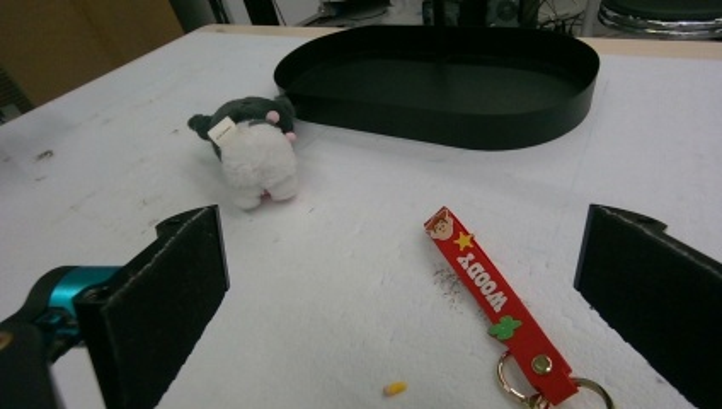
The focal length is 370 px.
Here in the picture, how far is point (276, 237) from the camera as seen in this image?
0.804ft

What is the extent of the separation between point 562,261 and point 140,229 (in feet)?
0.922

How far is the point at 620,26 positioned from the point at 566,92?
0.841 m

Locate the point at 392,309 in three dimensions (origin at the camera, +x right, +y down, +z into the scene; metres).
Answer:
(0.017, 0.055, 0.192)

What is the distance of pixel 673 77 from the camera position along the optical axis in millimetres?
296

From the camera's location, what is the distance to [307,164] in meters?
0.300

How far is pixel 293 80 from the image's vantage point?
1.358 ft

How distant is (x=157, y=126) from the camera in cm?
40.2

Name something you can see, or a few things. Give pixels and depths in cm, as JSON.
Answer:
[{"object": "black oval metal tray", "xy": [443, 80], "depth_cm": 35.7}, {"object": "red flat keychain strap", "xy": [496, 302], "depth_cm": 17.4}]

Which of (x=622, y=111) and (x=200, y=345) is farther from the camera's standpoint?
(x=622, y=111)

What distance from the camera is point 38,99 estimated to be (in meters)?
1.522

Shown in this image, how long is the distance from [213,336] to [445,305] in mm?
124

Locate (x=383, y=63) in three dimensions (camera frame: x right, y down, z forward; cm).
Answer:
(2.6, -15.5, 41.0)

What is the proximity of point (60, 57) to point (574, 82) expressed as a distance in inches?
76.15

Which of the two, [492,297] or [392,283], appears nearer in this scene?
[492,297]

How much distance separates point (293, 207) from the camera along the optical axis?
0.265 metres

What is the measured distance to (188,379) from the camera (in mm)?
183
